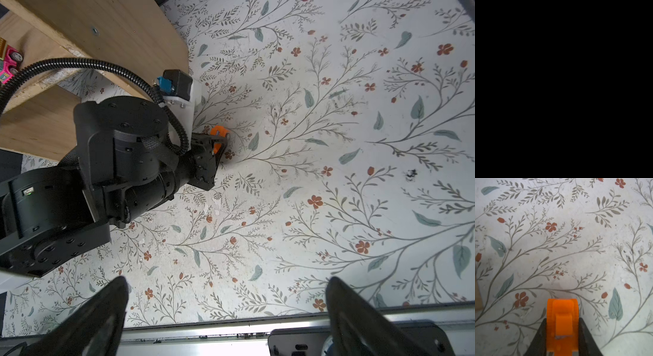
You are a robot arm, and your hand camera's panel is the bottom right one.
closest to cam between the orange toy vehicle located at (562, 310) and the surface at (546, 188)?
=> The orange toy vehicle located at (562, 310).
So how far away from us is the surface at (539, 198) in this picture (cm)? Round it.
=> Approx. 14 cm.
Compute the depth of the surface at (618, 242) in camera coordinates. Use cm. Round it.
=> Approx. 13 cm.
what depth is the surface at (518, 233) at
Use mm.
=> Approx. 124 mm.
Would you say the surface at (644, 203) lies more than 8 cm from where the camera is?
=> Yep.
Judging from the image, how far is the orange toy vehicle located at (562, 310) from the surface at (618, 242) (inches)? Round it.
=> Approx. 4 in.
